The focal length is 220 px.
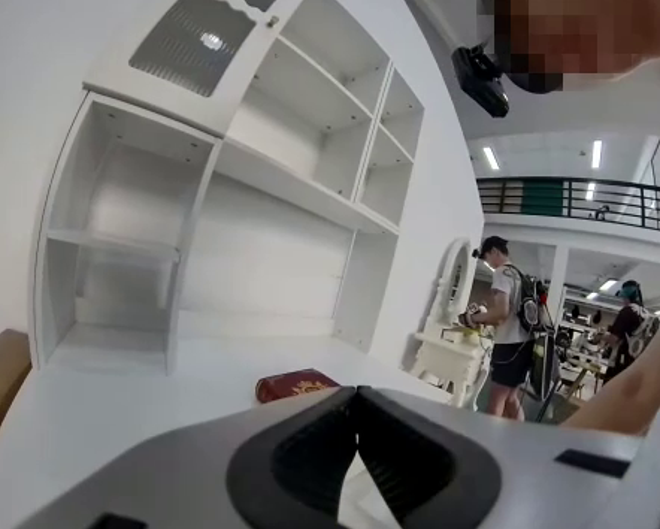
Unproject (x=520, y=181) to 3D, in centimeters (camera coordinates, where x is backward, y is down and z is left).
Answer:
(-329.3, -163.8, -354.2)

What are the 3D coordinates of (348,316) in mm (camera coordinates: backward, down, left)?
(-985, 231, -82)

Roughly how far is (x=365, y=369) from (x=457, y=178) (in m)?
1.736

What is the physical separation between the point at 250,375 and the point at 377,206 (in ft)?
2.640

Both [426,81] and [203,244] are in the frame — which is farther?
[426,81]

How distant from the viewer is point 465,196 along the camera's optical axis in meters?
1.818

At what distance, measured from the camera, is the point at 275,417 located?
2.97 inches

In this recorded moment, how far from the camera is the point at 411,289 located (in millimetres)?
1396

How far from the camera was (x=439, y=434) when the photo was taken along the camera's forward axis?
58mm

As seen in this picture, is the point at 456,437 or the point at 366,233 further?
the point at 366,233

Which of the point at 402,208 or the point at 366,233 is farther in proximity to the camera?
the point at 366,233

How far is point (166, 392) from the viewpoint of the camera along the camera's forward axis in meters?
0.350

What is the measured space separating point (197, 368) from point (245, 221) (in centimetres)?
47.5

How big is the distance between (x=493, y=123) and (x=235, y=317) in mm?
5813

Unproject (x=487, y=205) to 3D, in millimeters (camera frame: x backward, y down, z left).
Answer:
(-3745, -1203, -3049)

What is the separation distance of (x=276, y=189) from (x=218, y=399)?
0.593 meters

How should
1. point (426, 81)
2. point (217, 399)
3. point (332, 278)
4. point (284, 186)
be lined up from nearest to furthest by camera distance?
1. point (217, 399)
2. point (284, 186)
3. point (332, 278)
4. point (426, 81)

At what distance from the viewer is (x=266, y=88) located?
0.636m

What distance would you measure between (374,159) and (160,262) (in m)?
0.890

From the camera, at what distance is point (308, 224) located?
90.4 cm

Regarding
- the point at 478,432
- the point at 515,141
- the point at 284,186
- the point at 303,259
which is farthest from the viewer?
the point at 515,141

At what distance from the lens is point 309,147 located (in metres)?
0.816

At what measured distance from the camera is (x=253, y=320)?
77.3 centimetres
